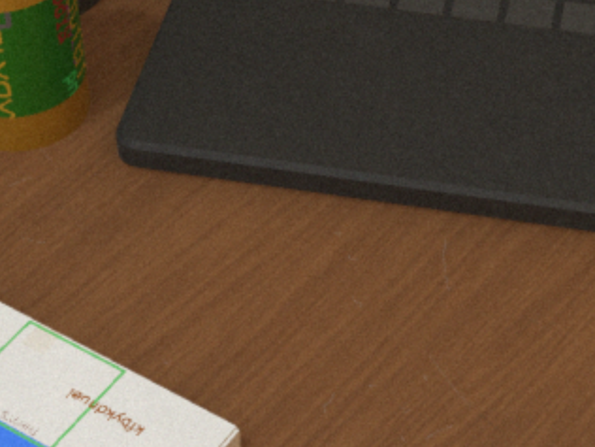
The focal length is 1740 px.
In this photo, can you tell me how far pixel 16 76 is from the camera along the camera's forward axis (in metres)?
0.555

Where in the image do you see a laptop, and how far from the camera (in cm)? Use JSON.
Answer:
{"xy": [565, 25], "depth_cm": 60.0}

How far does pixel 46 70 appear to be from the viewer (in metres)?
0.559

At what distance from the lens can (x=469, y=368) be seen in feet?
1.670

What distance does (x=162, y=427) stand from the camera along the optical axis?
0.482 m

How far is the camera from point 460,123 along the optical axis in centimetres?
56.7
